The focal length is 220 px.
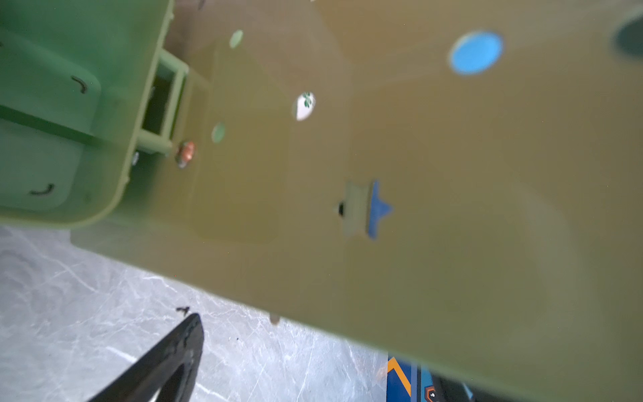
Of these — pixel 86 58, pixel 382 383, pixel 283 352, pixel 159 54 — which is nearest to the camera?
pixel 159 54

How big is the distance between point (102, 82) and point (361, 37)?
6.63 inches

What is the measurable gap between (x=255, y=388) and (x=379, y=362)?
443 mm

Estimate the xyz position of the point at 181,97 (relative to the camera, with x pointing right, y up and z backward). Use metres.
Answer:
(-0.050, 0.035, -0.085)

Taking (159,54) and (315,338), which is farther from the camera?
(315,338)

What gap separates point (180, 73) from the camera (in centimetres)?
8.6

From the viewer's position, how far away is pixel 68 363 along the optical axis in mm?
132

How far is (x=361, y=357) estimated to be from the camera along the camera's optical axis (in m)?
0.476

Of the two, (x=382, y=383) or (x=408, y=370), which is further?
(x=408, y=370)

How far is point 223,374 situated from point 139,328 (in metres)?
0.095

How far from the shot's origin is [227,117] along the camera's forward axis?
0.216 ft

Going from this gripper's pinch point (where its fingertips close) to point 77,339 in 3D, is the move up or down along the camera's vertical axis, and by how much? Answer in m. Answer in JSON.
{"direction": "down", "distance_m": 0.030}

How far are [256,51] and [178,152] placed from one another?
0.041 meters

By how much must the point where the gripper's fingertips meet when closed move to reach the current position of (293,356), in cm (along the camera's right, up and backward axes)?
(-2.7, -14.6, -20.2)

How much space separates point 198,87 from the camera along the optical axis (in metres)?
0.080

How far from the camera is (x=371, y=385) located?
51.6 centimetres

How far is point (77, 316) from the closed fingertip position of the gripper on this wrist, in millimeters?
149

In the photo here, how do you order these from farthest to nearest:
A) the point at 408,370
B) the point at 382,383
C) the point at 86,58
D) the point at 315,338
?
1. the point at 408,370
2. the point at 382,383
3. the point at 315,338
4. the point at 86,58

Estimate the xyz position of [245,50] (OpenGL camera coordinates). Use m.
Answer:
(-0.021, 0.041, -0.068)

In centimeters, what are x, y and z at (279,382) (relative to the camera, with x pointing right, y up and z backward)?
(-4.2, -21.1, -27.4)

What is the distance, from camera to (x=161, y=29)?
0.081 meters

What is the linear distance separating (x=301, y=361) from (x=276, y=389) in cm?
4.9

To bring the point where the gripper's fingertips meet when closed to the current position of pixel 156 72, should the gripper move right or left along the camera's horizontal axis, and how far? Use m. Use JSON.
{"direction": "left", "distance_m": 0.060}

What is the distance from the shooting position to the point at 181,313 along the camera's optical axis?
184 millimetres

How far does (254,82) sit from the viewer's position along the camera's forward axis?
0.203 ft

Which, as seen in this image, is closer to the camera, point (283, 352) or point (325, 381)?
point (283, 352)
